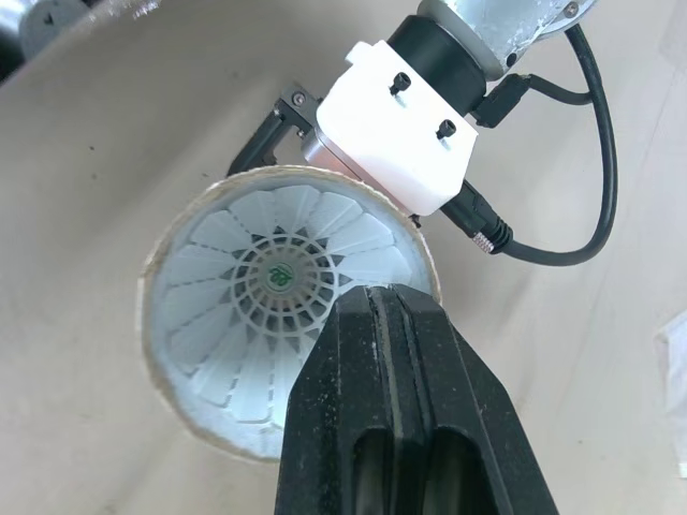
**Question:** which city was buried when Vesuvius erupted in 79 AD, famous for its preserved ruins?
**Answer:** Pompeii was buried by that eruption.

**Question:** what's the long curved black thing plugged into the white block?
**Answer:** It's a cable.

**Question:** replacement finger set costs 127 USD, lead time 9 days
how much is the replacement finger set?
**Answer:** The replacement finger set costs 127 USD.

**Question:** Figure out whether the point at (198, 155) or the point at (375, 245) is nearer the camera.
**Answer:** point at (375, 245)

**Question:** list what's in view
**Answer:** Black gripper jaws, round tube, shuttlecock, robot arm end, black cable

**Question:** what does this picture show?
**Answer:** A wrist camera view looking down into an open round tube, with black gripper jaws in front and part of another robot arm beside it.

